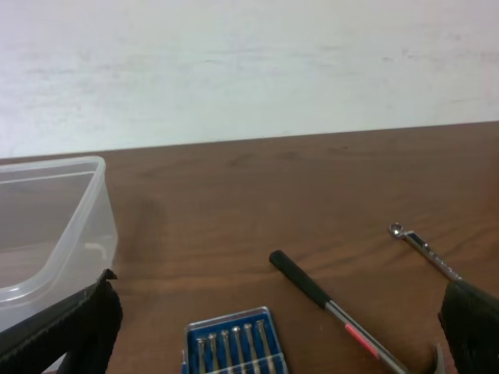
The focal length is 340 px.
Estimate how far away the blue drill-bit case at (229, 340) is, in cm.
27.3
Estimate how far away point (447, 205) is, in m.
0.427
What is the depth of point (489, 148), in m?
0.566
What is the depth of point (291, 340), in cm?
27.3
